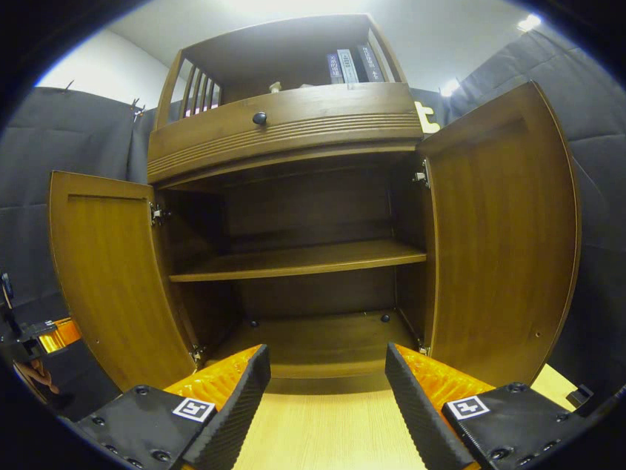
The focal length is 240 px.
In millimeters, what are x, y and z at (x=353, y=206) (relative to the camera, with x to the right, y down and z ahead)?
(131, -107, 765)

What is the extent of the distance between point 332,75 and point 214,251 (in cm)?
69.2

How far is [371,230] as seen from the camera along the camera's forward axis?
30.26 inches

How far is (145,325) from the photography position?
340 mm

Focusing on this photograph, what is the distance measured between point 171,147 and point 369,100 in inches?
16.14

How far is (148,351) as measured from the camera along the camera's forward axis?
0.322m

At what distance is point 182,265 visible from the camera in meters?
0.522

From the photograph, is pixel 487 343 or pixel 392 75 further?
pixel 392 75

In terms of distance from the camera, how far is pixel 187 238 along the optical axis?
561mm

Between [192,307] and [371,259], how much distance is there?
46.3 centimetres

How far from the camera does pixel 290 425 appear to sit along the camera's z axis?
360mm

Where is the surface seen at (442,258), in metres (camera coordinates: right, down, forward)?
(0.218, 0.042, 0.355)

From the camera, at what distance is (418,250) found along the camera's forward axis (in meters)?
0.457

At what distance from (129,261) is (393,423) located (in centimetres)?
64.3

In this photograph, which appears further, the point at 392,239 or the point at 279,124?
the point at 392,239

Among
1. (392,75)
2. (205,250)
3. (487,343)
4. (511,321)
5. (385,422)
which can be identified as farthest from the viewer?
(205,250)

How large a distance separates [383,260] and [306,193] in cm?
43.7

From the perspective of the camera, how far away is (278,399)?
0.465 meters

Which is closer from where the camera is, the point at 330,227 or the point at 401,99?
the point at 401,99

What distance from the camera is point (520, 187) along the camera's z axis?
0.506ft

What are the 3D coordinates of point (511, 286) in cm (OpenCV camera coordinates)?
(20.7, 5.8, 17.8)

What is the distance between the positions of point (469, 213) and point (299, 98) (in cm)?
36.6

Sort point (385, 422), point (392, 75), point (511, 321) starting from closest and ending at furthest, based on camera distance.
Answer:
point (511, 321), point (385, 422), point (392, 75)
